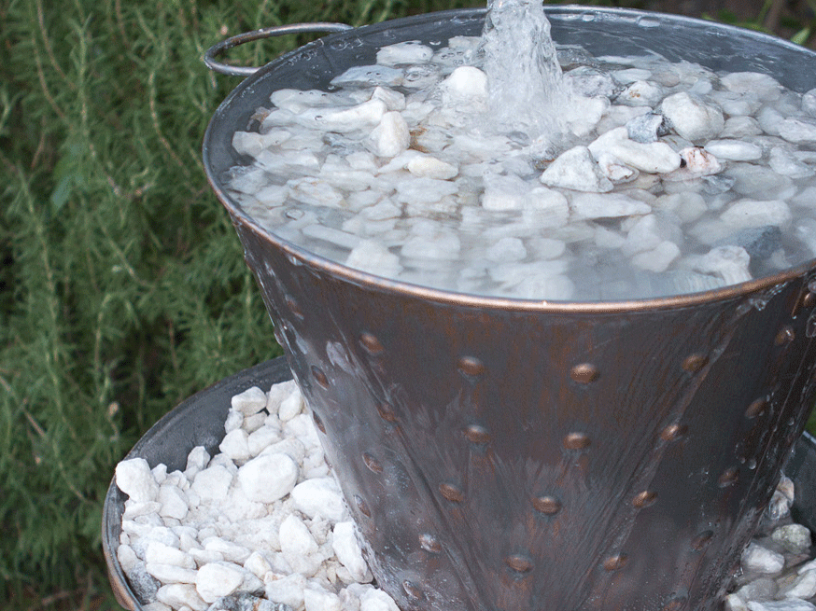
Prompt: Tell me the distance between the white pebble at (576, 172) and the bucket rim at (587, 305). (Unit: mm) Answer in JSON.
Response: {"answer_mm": 126}

